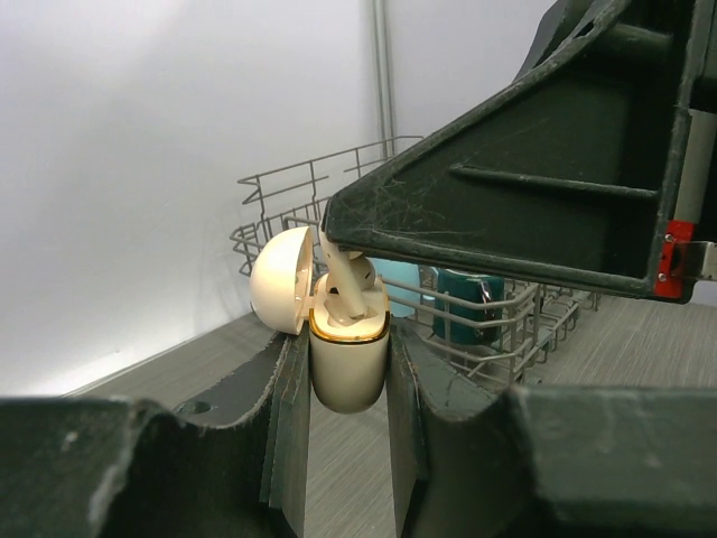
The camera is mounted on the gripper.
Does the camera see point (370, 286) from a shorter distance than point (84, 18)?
yes
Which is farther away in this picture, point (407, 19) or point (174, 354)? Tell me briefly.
point (407, 19)
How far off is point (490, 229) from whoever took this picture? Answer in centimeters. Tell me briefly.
The camera is 11.2 centimeters from point (490, 229).
